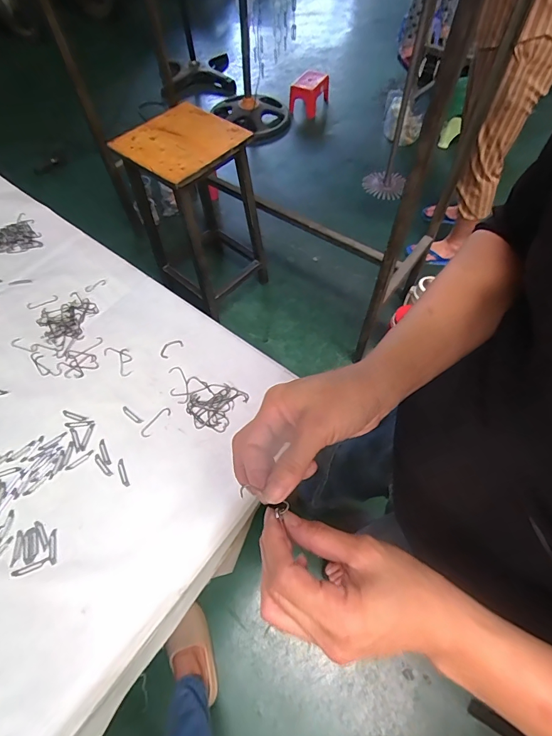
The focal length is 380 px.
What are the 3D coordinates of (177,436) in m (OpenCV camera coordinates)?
(-0.115, 0.079, 0.456)

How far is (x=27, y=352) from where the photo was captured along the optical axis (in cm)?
51.9

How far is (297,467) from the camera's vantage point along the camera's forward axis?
0.25 metres

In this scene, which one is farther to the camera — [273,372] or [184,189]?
[184,189]

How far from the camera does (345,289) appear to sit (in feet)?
5.15

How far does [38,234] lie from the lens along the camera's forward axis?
0.63 meters

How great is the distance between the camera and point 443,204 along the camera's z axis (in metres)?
1.10

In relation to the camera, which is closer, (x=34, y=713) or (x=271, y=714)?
(x=34, y=713)

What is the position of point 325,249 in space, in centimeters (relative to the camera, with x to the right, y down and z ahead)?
(22.4, -53.3, 166.0)

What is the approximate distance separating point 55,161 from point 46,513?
89.48 inches

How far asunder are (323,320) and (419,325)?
48.95 inches

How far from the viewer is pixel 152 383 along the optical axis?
491mm

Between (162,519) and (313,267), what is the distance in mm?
1396

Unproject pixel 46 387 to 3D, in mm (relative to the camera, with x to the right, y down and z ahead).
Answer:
(-293, 23, 494)

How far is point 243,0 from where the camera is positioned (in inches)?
66.97

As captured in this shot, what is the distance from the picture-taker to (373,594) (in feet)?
0.73

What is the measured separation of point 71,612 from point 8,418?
0.24 meters

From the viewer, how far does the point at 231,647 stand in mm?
993

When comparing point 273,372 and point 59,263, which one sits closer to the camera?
point 273,372

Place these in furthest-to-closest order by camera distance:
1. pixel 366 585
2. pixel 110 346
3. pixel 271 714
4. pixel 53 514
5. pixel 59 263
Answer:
pixel 271 714
pixel 59 263
pixel 110 346
pixel 53 514
pixel 366 585

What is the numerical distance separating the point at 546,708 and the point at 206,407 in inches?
14.61

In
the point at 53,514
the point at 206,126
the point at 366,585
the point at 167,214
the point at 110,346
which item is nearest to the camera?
the point at 366,585

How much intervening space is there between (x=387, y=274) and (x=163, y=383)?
0.70 m
